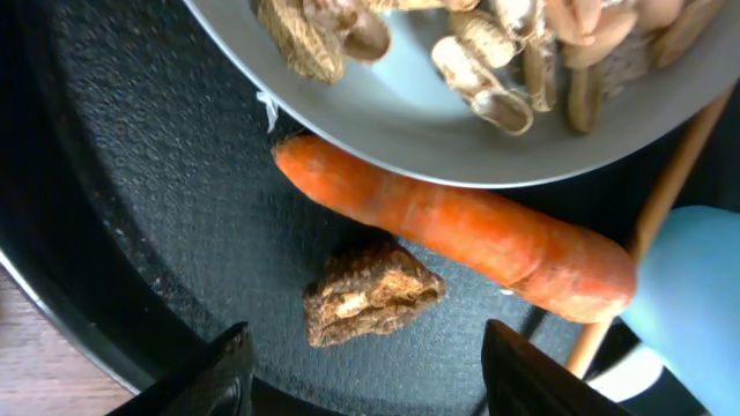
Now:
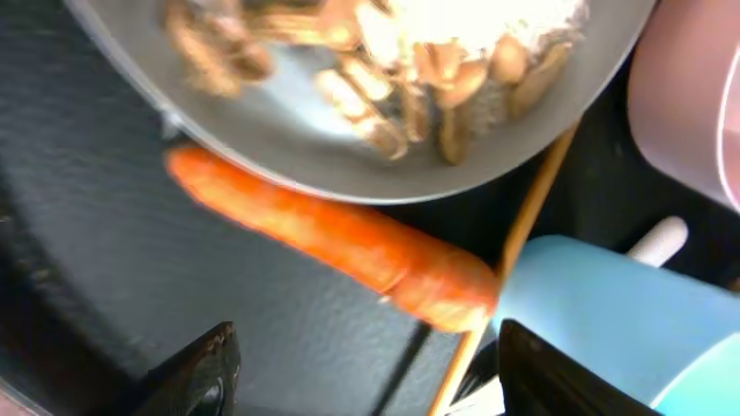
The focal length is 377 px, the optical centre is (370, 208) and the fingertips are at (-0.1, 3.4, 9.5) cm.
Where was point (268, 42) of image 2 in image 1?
[378, 10]
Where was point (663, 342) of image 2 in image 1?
out of view
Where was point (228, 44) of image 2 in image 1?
[333, 19]
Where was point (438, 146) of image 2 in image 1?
[567, 113]
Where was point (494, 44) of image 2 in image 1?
out of view
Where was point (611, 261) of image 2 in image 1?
out of view
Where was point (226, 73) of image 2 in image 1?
[327, 54]
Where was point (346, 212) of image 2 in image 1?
[469, 200]
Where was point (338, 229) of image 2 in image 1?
[462, 221]
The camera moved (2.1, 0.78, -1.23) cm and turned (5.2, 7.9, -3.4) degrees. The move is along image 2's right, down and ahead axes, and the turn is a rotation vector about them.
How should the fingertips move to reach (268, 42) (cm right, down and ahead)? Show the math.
Same point in image 1: (378, 10)
Lens distortion: small
Without the rotation = (378, 10) rotated by (-5.2, -7.9, 3.4) degrees = (337, 50)
Parallax in x = 337 − 268 = 69 px
Pixels from centre = 337 − 370 = -33 px
Depth = (focal length × move right − pixels from centre × move ahead) / parallax = (377 × 2.1 − (-33) × (-1.23)) / 69 = (791.7 − 40.59) / 69 = 751.11 / 69 = 10.9 cm
Right of the camera = (x − centre x) × depth / focal length = (268 − 370) × 10.9 / 377 = -2.9 cm
Down from the camera = (y − centre y) × depth / focal length = (42 − 208) × 10.9 / 377 = -4.8 cm
Offset = (right, down, depth) − fingertips = (-2.9, -4.8, 10.9) − (-0.1, 3.4, 9.5) = (-2.8, -8.2, 1.4) cm
If I closed now, would that point be between the fingertips? no
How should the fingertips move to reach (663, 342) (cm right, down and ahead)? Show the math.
Same point in image 1: out of view, so can't triangulate
Depth ≈ 10.6 cm
Right of the camera = (x − centre x) × depth / focal length = (663 − 370) × 10.6 / 377 = 8.2 cm
Down from the camera = (y − centre y) × depth / focal length = (342 − 208) × 10.6 / 377 = 3.8 cm
Offset = (right, down, depth) − fingertips = (8.2, 3.8, 10.6) − (-0.1, 3.4, 9.5) = (8.3, 0.4, 1.1) cm
If I closed now, would that point be between the fingertips? no
